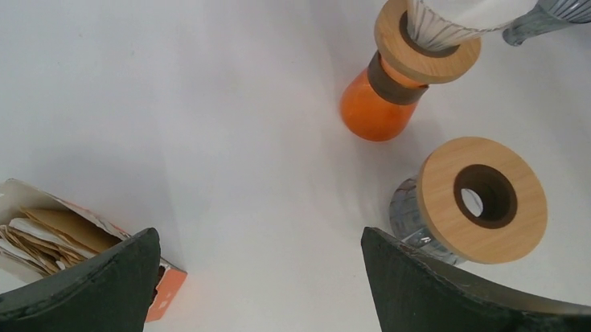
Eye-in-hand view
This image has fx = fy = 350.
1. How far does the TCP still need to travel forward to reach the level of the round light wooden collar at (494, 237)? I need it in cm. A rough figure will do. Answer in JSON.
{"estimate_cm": 8}
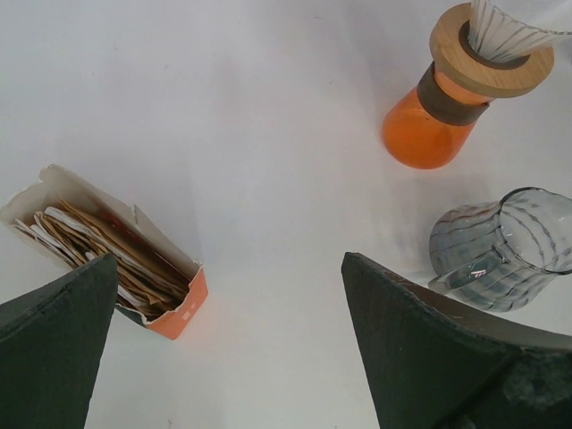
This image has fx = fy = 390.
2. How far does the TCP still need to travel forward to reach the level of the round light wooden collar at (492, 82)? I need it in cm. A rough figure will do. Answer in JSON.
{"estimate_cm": 20}
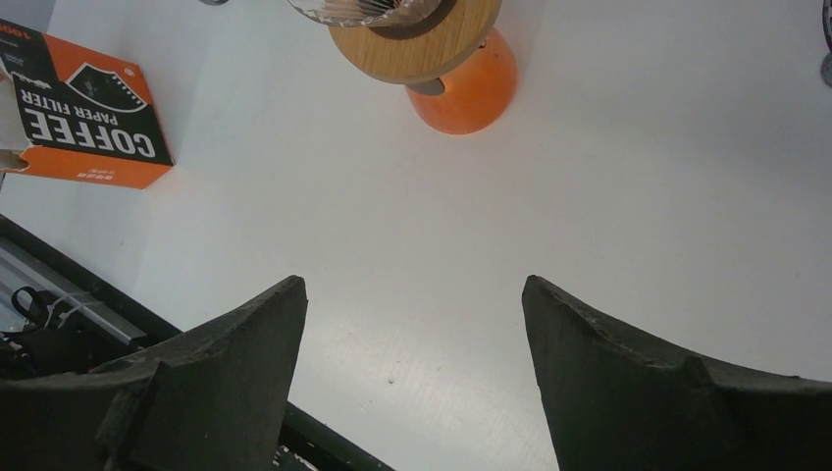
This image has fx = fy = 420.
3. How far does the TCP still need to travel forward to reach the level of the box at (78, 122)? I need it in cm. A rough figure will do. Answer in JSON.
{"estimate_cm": 24}
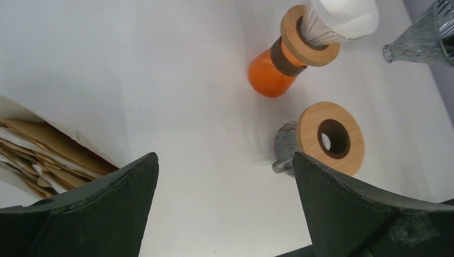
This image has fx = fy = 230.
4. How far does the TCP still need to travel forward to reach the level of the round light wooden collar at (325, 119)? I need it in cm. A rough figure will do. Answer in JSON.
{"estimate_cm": 15}
